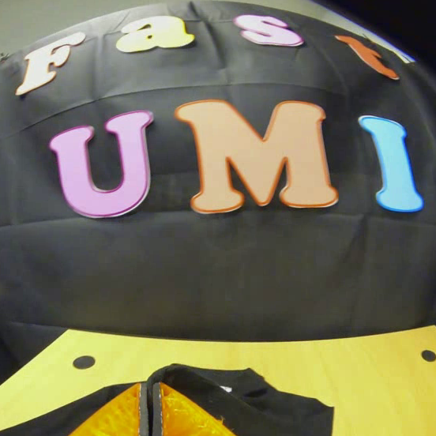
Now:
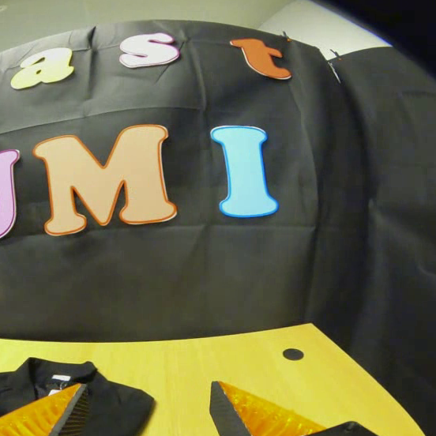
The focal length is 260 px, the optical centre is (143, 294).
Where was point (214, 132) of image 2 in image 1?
[362, 120]
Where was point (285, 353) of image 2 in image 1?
[423, 354]
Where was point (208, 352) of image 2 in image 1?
[359, 354]
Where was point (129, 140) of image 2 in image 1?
[286, 115]
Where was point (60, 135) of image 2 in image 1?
[205, 99]
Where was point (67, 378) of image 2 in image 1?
[230, 390]
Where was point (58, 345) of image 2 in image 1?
[190, 344]
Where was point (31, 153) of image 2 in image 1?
[172, 115]
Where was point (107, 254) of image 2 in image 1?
[260, 240]
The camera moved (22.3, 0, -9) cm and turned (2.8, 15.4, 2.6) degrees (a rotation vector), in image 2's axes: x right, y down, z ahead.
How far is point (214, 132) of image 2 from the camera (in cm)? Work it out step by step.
In image 1: (362, 120)
Lens distortion: too large to triangulate
Depth ≈ 56.3 cm
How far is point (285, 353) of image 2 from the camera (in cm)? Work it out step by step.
In image 1: (423, 354)
Lens distortion: too large to triangulate
Depth ≈ 57.5 cm
